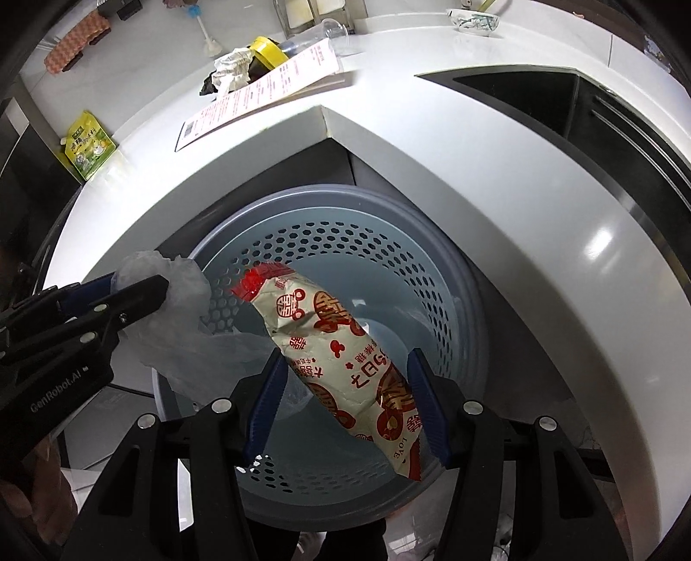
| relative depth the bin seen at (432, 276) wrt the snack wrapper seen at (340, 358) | 92 millimetres. |
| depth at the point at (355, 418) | 105 millimetres. |
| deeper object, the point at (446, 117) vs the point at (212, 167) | The point at (212, 167). |
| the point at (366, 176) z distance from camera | 253 millimetres. |
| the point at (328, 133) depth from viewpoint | 200 millimetres. |
